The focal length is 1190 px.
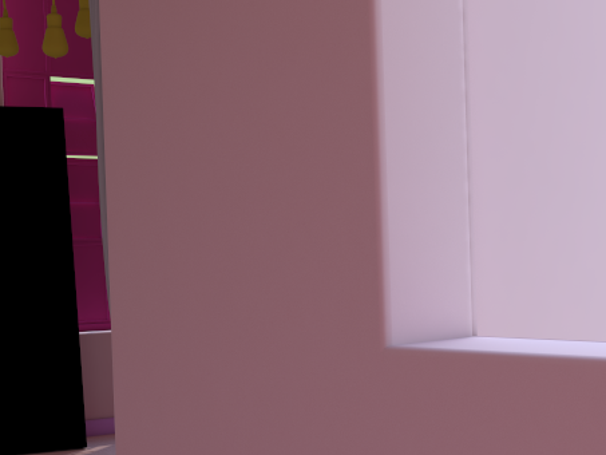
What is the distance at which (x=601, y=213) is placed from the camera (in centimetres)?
284

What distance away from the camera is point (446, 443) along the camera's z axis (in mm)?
2223

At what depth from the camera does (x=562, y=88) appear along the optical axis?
2791 millimetres

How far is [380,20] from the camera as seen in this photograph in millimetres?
2432

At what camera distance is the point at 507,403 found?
2071 mm

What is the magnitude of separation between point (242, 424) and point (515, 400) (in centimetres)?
102

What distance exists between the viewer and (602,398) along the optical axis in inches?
73.6

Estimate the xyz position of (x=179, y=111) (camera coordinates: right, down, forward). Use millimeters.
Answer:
(-317, -301, 3185)

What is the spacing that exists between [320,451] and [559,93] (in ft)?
3.31

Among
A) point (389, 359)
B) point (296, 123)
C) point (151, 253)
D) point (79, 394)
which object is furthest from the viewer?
point (79, 394)

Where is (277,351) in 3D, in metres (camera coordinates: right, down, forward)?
(-0.06, 0.29, 2.76)

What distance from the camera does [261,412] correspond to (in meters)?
2.83

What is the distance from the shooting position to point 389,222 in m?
2.42

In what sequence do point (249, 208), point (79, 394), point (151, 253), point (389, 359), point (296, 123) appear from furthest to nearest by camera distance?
point (79, 394) → point (151, 253) → point (249, 208) → point (296, 123) → point (389, 359)

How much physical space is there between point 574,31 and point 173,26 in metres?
1.06

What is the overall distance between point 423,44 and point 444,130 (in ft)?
0.60

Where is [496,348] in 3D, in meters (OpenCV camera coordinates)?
(0.36, 0.23, 2.19)

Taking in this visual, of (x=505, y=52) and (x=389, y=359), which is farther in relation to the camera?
(x=505, y=52)

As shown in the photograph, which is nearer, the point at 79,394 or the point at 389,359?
the point at 389,359

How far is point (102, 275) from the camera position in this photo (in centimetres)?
861

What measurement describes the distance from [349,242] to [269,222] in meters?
0.34

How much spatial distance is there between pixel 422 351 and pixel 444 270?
254mm

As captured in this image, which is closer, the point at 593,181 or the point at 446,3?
the point at 446,3
